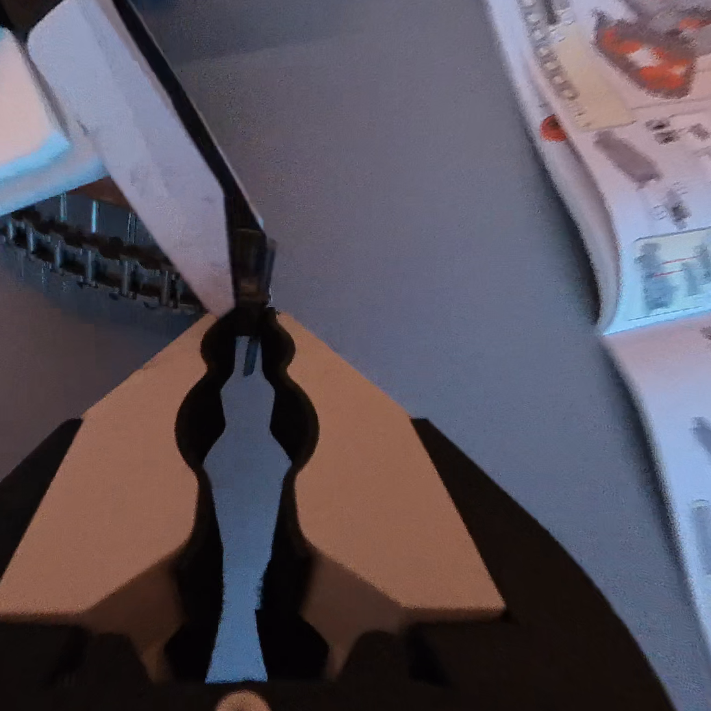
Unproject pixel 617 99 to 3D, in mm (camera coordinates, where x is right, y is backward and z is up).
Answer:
(101, -239, 103)

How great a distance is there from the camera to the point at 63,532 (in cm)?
6.6

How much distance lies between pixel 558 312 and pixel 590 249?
0.026m

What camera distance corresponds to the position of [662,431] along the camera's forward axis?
0.720 feet

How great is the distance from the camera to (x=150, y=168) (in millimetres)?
97

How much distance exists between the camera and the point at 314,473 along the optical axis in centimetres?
8.4

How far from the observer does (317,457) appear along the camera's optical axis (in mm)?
86

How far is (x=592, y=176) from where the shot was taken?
0.228 meters

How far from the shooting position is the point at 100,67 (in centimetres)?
9.0

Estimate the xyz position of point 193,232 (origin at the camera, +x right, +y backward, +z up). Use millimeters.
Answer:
(-34, -103, 25)

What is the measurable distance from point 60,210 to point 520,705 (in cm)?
16.4

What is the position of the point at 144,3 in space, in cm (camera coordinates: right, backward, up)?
(-8.5, -19.7, 14.1)

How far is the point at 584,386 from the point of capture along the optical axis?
0.734ft

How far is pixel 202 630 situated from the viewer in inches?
6.54
